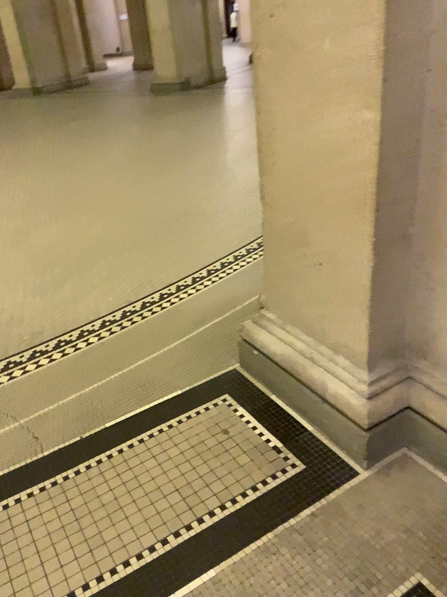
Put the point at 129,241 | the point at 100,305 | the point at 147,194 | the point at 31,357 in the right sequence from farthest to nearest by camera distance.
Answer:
the point at 147,194
the point at 129,241
the point at 100,305
the point at 31,357

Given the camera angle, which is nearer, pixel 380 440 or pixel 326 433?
pixel 380 440

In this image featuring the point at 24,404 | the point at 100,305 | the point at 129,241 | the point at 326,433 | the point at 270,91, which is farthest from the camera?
the point at 129,241

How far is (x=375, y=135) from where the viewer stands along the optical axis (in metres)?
1.33

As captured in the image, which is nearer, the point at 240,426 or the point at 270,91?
the point at 270,91

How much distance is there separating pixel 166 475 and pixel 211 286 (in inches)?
54.7

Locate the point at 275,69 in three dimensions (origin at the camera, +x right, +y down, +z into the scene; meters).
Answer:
(0.16, -0.69, 1.55)

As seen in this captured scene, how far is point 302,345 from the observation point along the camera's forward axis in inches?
74.8

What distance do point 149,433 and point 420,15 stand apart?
155cm

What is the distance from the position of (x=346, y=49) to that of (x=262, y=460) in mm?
1268

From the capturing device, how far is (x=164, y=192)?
4.66 m

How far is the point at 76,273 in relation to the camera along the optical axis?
3268 mm

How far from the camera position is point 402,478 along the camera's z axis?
1.65 m

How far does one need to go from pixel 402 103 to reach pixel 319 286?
635 mm

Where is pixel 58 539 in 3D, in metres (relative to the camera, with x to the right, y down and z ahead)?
(-0.49, 0.72, 1.56)

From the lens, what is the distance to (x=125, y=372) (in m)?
2.28

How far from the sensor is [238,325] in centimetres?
252

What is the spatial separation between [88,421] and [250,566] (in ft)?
2.87

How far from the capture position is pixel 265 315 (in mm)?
2120

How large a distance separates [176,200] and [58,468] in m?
2.99

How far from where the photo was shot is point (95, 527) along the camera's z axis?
5.20 feet

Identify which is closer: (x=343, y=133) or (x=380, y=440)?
(x=343, y=133)

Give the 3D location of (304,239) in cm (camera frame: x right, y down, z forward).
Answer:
(27, -20, 173)
